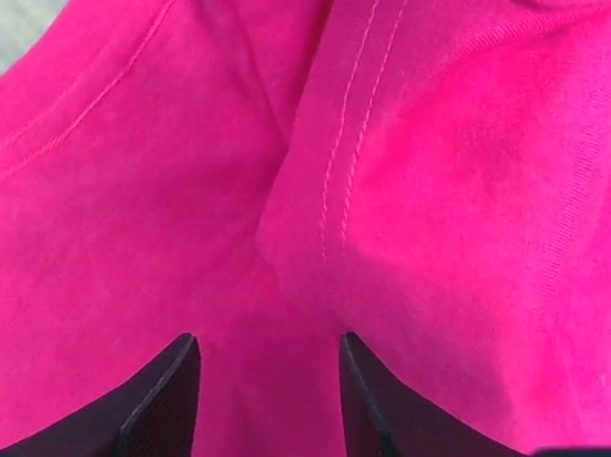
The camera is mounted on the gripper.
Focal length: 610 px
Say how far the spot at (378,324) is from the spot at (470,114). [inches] 2.2 in
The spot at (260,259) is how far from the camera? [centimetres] 16.7 cm
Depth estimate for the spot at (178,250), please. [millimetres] 168 mm
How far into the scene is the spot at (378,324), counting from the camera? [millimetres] 154 mm
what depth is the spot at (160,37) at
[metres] 0.174 m
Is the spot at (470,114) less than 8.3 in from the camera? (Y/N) Y
